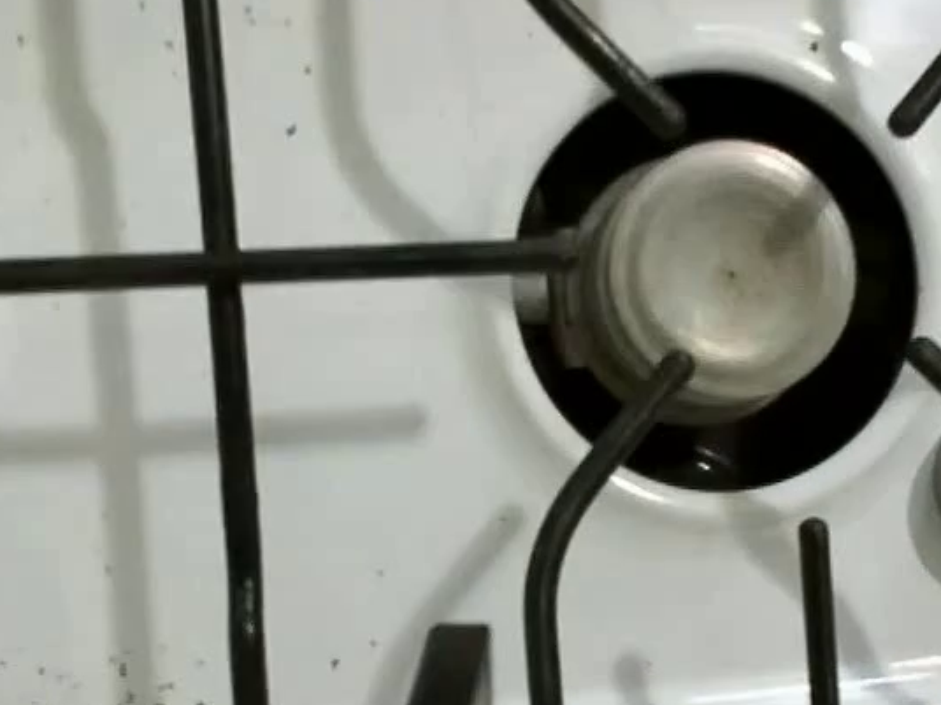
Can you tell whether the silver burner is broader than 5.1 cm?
Yes
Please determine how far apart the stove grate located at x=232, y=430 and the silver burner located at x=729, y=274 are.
Roughly 12.1 cm.
